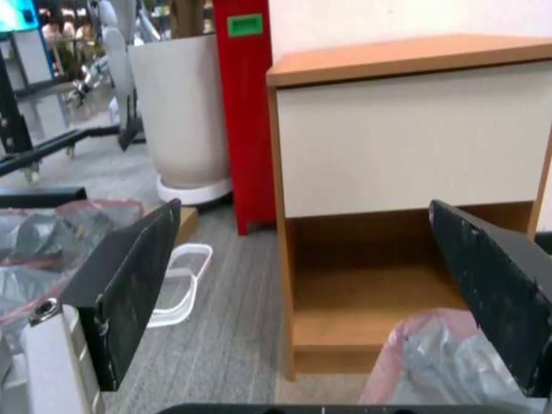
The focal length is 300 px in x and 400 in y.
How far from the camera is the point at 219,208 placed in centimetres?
120.8

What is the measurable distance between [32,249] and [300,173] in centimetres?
90.5

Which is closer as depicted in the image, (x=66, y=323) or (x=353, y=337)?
(x=66, y=323)

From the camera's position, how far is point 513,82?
0.377 meters

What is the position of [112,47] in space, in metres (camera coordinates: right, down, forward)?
(-0.712, -0.523, 1.302)

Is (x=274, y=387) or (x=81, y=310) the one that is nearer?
(x=81, y=310)

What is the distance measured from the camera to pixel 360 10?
2.161 feet

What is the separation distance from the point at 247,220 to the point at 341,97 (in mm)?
678

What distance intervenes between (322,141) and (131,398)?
521 mm

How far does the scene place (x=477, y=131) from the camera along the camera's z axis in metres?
0.400

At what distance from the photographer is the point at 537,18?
63.1 cm

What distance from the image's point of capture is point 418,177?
1.401 feet

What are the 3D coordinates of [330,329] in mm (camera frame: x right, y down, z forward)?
(105, 178, 587)

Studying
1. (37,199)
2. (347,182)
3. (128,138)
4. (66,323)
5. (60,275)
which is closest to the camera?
(66,323)

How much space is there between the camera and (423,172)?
1.393ft

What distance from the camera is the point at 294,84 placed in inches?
15.95

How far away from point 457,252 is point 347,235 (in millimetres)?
718

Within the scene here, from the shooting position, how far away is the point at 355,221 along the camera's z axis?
79.8 cm

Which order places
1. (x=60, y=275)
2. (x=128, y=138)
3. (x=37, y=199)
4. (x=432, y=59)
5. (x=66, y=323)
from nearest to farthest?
(x=66, y=323), (x=432, y=59), (x=60, y=275), (x=37, y=199), (x=128, y=138)

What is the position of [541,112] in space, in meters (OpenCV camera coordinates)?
(0.344, -0.092, 0.387)

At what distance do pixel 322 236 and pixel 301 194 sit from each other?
1.258ft

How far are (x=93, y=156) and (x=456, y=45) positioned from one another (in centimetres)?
221.3

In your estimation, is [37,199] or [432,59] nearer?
[432,59]
